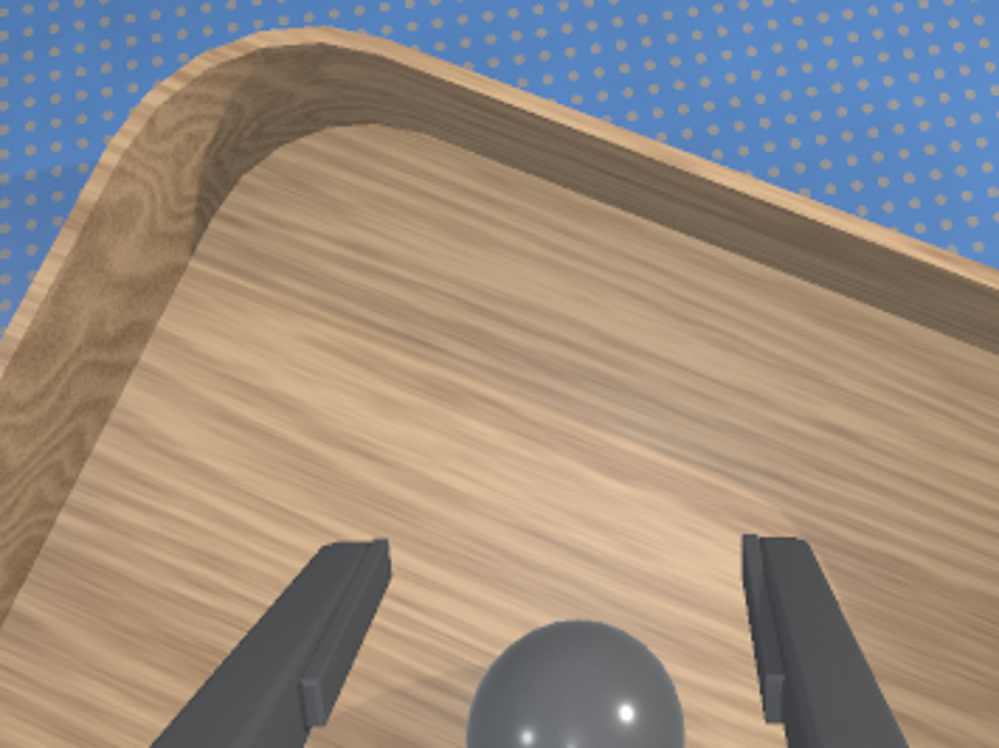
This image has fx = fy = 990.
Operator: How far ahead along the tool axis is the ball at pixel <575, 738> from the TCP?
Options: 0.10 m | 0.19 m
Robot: 0.10 m
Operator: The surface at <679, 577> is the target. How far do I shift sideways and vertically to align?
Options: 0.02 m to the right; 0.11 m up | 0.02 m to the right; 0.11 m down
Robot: 0.02 m to the right; 0.11 m down
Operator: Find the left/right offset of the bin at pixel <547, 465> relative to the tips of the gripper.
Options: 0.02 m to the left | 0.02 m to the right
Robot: 0.02 m to the left
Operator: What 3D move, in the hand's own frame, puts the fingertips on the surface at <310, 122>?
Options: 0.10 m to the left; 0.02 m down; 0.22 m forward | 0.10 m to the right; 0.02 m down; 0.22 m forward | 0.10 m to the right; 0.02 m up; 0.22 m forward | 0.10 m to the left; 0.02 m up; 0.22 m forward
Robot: 0.10 m to the left; 0.02 m up; 0.22 m forward
